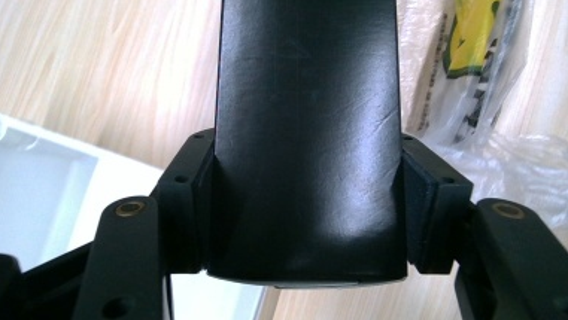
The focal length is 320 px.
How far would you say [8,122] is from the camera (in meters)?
0.210

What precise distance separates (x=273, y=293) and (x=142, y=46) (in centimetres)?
24.2

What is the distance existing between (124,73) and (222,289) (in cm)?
20.7

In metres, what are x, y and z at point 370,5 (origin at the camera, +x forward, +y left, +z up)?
(0.099, -0.027, 0.048)

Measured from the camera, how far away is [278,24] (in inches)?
3.89

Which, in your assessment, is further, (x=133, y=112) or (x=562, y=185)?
(x=133, y=112)

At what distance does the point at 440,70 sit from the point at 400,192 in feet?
0.600

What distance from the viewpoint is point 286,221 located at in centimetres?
9.1

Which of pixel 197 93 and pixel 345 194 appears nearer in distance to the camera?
pixel 345 194

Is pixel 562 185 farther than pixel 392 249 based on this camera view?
Yes

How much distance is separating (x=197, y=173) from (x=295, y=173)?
0.028m

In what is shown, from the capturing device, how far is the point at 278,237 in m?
0.090

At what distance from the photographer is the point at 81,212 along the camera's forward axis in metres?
0.284

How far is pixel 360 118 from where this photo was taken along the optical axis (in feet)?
0.312

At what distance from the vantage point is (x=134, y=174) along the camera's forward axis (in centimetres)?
27.9

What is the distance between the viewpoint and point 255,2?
3.93 inches

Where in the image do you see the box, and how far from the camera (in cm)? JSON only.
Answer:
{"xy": [304, 124], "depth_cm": 9.5}

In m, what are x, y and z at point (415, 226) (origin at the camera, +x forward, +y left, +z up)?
(0.086, -0.035, -0.018)
